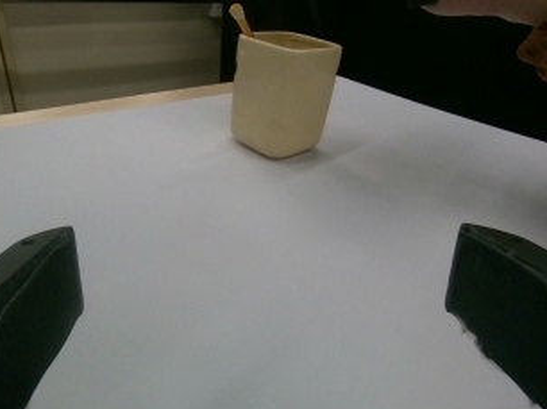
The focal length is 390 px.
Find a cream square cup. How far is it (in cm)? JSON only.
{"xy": [286, 61], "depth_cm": 34.5}
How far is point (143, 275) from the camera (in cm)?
24.7
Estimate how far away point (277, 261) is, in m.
0.271
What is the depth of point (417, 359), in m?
0.213
